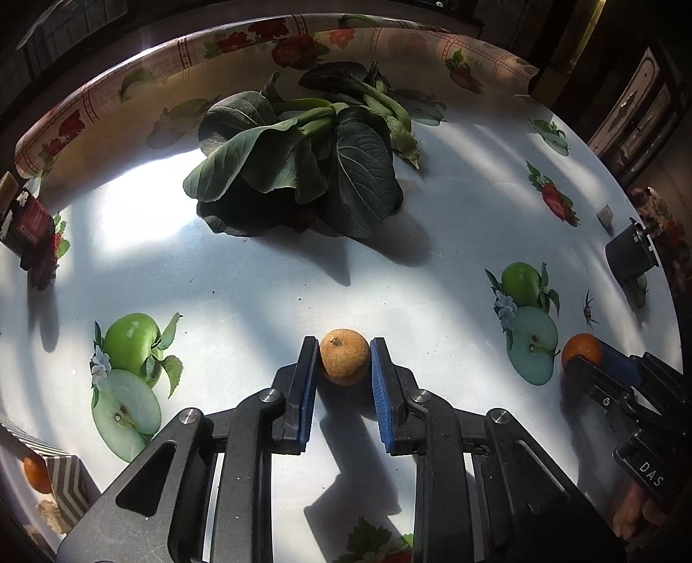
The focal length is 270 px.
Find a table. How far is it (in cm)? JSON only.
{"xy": [260, 278], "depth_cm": 14.4}
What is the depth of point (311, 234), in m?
0.16
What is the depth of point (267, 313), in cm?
13.6
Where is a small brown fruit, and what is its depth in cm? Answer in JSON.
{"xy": [344, 363], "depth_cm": 10.7}
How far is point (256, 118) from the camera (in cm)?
17.0
